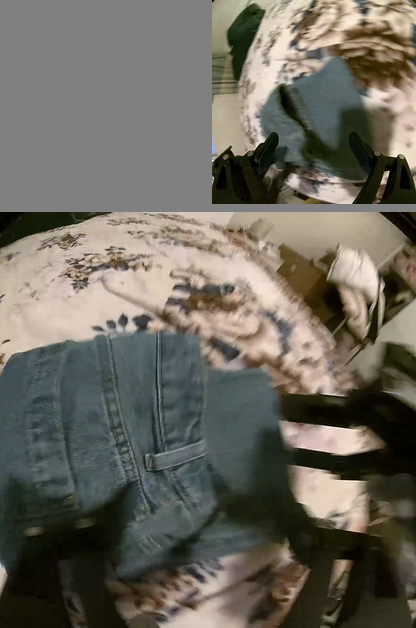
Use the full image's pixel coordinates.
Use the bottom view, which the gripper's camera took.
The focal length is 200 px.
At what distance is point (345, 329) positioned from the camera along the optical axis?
1236mm

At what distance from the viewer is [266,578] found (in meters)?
0.199

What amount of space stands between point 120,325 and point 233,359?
0.173 meters

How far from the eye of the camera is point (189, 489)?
0.173 meters

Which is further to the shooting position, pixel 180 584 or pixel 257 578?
pixel 257 578

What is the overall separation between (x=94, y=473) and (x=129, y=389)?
0.081 meters

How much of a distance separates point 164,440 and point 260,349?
248 millimetres

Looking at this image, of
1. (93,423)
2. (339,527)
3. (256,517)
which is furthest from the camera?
(339,527)

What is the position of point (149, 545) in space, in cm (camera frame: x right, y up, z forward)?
(-5.1, -11.1, 14.3)

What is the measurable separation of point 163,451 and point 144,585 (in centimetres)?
14.8

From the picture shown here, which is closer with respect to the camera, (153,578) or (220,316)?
(153,578)

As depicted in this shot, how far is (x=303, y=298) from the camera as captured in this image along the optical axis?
1.457m

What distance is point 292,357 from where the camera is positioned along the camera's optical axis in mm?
360

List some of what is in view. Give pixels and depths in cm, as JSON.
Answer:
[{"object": "floral bedspread", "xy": [79, 285], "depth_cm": 24.3}, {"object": "blue denim pants", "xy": [124, 442], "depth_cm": 15.7}]

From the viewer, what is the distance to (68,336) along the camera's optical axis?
0.659 feet

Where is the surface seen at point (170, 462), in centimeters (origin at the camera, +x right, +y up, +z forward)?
(-3.3, -3.8, 17.1)

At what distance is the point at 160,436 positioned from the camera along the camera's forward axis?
173 millimetres

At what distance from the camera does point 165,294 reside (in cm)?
30.1
